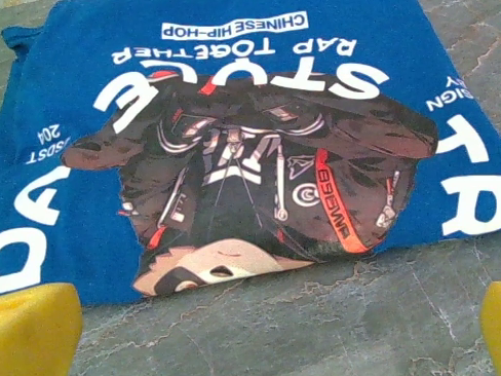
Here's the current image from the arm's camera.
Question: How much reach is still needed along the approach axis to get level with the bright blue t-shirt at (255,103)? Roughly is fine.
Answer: 5 in

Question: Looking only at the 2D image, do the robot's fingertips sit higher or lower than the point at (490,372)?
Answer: higher

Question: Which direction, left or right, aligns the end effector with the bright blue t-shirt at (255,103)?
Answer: left

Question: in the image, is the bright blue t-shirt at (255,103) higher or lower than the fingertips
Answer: higher

